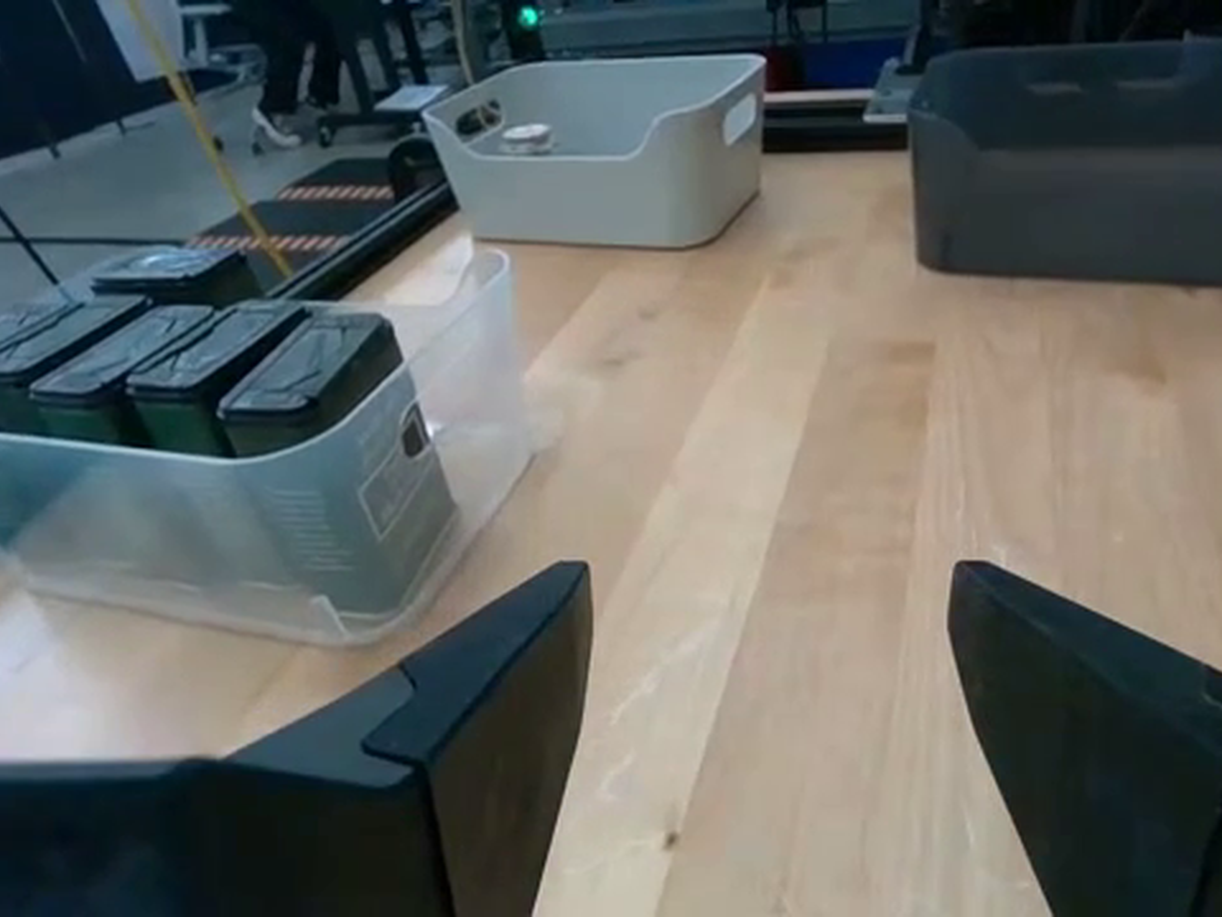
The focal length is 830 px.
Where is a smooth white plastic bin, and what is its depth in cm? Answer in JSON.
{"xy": [642, 179], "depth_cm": 45.9}
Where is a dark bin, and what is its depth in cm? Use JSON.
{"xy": [1207, 194], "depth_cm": 36.3}
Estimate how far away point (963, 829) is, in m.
0.196
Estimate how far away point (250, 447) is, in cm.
22.8
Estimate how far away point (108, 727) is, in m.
0.250
